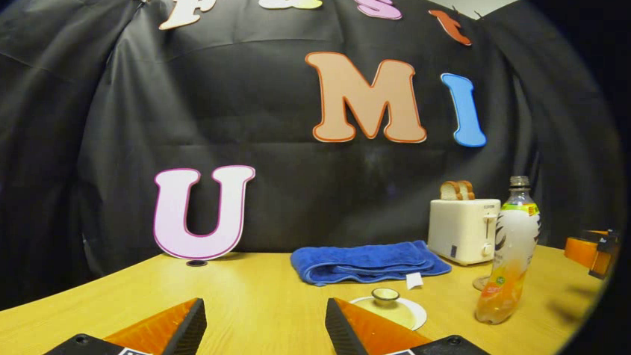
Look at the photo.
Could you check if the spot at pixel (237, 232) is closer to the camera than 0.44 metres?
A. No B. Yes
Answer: A.
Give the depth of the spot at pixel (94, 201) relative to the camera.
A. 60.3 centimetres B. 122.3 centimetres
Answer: A.
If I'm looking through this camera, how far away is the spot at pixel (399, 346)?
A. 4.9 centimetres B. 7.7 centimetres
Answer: B.
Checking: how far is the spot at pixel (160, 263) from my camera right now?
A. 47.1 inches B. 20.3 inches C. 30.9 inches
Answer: B.
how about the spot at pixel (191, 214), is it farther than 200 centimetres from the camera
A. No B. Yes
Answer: A.
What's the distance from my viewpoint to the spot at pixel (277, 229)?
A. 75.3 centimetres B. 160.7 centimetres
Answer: A.
